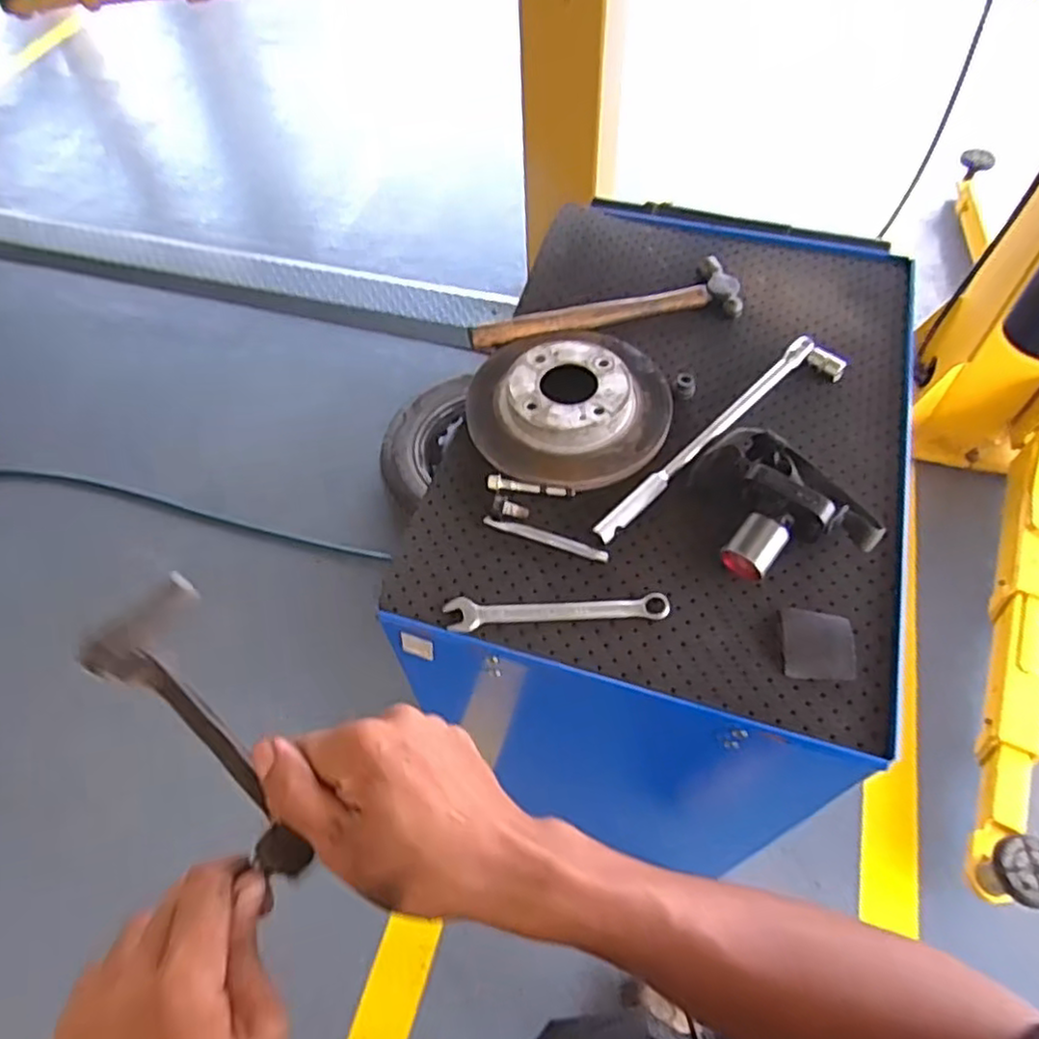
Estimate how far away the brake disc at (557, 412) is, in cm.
77.0
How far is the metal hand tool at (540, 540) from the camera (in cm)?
69.2
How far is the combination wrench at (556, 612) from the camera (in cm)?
65.0
